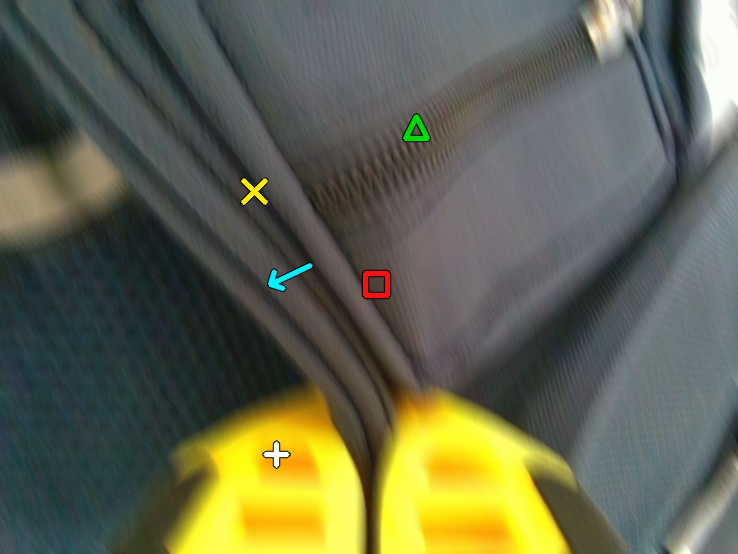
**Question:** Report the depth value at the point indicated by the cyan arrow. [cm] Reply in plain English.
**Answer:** Looks like 6.6 centimetres.

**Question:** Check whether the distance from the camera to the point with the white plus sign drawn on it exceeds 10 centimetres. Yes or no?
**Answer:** no

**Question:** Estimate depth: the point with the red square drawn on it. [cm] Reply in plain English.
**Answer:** The depth is 7.5 centimetres.

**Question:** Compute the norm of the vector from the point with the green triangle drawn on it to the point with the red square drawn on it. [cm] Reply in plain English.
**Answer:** Just about 2.8 centimetres.

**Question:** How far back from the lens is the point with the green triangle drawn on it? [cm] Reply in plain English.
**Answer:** It's roughly 7.7 centimetres from the lens.

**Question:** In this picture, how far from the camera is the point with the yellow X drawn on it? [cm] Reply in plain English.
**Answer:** About 6.6 centimetres from the camera.

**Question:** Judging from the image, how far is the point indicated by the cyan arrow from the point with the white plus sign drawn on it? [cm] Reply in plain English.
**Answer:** Best guess: 2.7 centimetres.

